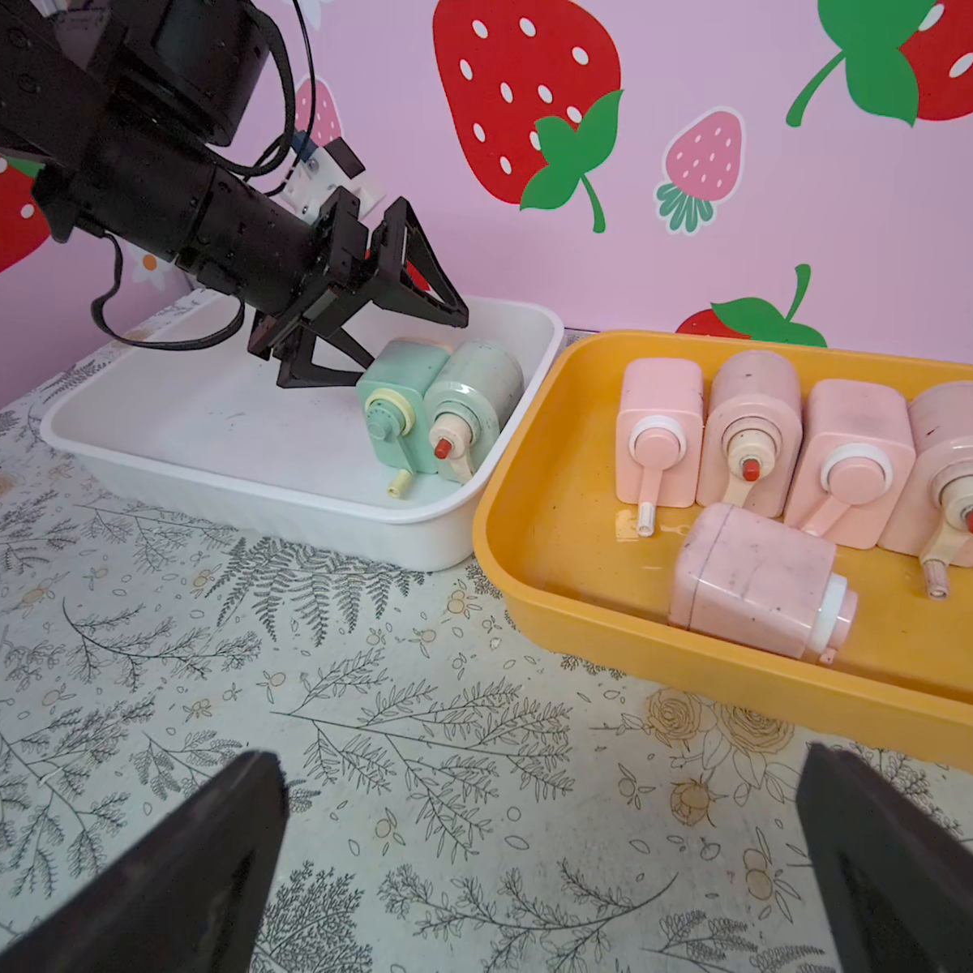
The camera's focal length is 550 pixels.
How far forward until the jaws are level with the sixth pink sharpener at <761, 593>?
about 5.1 inches
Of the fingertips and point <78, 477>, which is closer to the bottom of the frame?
the fingertips
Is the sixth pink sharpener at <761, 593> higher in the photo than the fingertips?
yes
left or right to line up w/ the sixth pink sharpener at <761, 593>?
right
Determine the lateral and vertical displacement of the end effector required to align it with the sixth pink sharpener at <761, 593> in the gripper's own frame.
3.8 inches to the right, 2.4 inches down
